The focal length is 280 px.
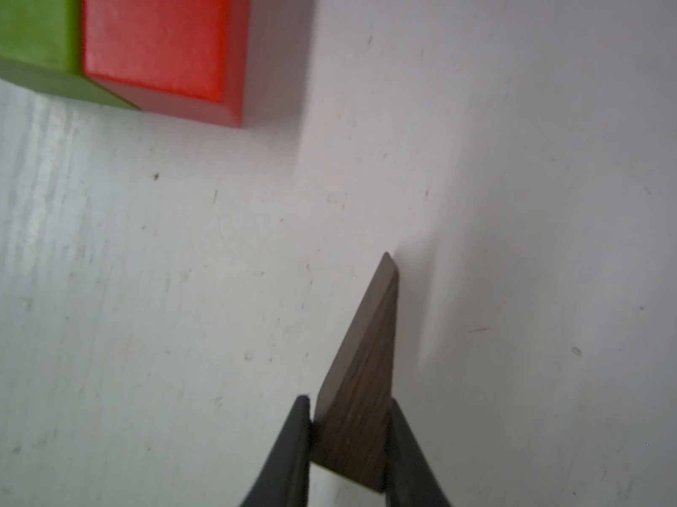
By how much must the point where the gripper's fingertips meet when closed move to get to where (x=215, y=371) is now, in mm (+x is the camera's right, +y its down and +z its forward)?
(-49, -7, 17)

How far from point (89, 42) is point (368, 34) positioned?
83 mm

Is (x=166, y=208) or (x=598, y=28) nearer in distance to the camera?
(x=166, y=208)

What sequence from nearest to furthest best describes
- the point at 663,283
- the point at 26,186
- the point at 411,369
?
the point at 26,186
the point at 411,369
the point at 663,283

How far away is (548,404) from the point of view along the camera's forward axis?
0.524ft

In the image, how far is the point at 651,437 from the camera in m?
0.19

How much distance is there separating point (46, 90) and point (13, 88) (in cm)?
1.3

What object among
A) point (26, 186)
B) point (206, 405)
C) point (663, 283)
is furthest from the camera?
point (663, 283)

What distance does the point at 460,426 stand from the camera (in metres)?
0.15

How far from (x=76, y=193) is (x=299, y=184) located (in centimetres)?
7.1

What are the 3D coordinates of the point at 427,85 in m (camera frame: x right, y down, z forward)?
(0.035, -0.062, 0.111)

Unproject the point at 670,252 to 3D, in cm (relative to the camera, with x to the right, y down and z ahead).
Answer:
(18.8, -0.1, 16.0)

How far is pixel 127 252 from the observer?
3.84 inches

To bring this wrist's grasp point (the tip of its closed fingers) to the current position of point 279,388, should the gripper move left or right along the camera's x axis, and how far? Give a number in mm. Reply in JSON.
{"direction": "left", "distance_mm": 26}

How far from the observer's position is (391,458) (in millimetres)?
74

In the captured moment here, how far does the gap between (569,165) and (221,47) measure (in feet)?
0.50

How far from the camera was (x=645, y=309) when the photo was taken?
0.16 m

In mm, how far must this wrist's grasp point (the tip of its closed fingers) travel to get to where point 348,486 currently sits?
69

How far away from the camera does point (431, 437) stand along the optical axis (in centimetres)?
14.4

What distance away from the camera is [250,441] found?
0.12 metres

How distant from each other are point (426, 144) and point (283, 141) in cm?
5.7

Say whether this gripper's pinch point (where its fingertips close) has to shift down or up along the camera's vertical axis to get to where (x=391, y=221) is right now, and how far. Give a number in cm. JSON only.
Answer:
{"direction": "up", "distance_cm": 6.2}

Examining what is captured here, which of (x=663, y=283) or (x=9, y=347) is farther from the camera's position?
(x=663, y=283)

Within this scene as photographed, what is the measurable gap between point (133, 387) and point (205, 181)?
0.249 feet

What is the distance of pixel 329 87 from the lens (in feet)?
0.34

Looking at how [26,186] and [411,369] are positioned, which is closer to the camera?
[26,186]

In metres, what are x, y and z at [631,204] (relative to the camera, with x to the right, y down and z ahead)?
(0.153, -0.024, 0.147)
